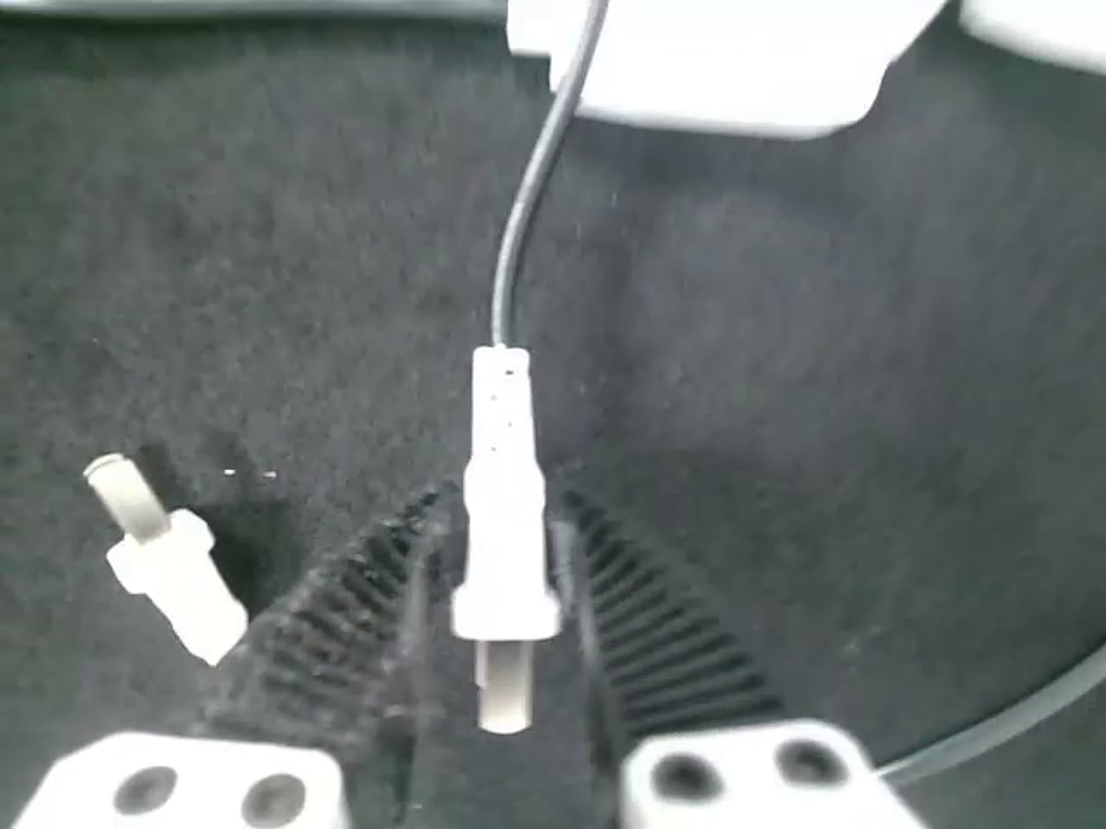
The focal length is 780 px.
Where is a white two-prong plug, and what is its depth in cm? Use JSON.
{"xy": [505, 603], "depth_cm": 11.0}
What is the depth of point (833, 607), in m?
0.153
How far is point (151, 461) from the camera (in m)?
0.142
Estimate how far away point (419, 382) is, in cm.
14.1
